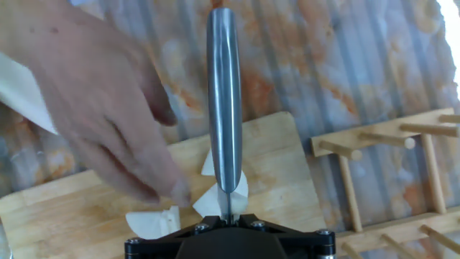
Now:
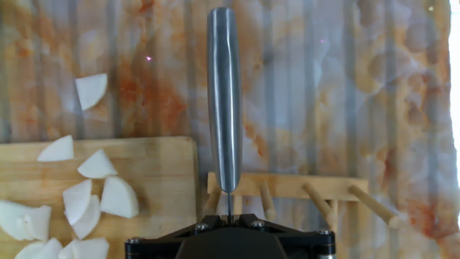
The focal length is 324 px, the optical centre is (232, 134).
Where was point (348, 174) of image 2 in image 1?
[430, 108]
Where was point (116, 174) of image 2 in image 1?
hidden
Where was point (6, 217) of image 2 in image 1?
[142, 225]
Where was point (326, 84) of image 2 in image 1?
[393, 34]
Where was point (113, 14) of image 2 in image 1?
[187, 19]
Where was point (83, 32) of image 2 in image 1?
[164, 43]
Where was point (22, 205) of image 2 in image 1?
[151, 211]
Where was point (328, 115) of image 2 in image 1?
[402, 61]
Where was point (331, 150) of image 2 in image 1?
[412, 90]
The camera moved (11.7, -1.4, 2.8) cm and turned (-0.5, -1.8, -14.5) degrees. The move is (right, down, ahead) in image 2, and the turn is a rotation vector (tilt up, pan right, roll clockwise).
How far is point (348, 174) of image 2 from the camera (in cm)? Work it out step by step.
In image 1: (430, 108)
Lens distortion: small
Without the rotation = (430, 108) rotated by (0.5, 1.8, 14.5) degrees = (445, 157)
Parallax in x = 445 - 348 = 97 px
Pixels from centre = 445 - 232 = 213 px
Depth = (focal length * move right - pixels from centre * move ahead) / parallax = (324 * 11.7 - 213 * 2.8) / 97 = (3790.8 - 596.4) / 97 = 3194.4 / 97 = 32.9 cm
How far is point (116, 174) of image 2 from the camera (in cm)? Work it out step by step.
In image 1: hidden, so can't triangulate
Depth ≈ 32.2 cm
